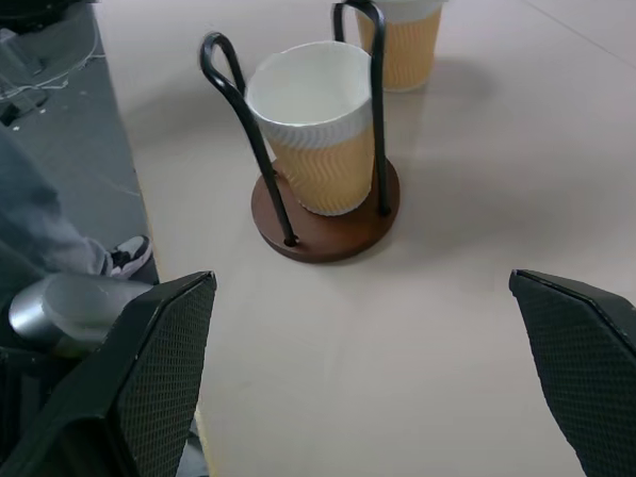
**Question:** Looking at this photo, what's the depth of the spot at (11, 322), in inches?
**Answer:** 16 inches

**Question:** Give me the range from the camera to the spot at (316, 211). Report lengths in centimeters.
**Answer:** 28 centimeters

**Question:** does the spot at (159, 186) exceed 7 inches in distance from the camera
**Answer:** Yes

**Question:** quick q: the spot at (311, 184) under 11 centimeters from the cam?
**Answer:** No

